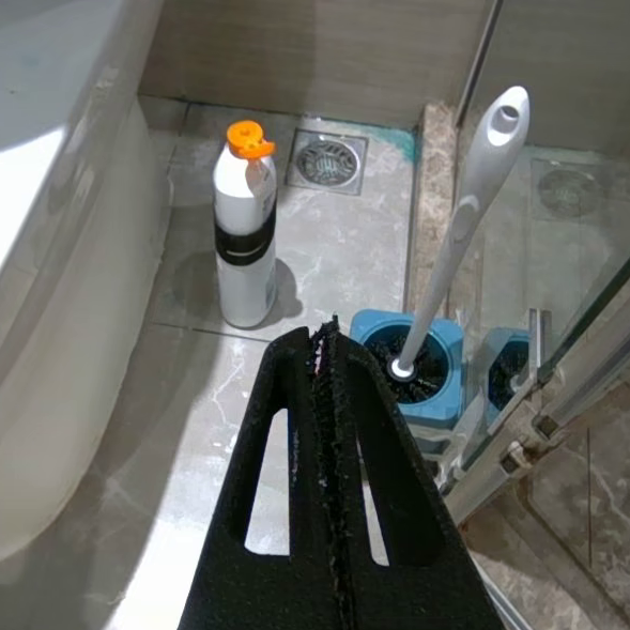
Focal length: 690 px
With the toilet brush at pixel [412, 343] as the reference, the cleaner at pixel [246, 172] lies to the left in the picture.
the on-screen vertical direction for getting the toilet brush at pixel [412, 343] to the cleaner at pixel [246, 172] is up
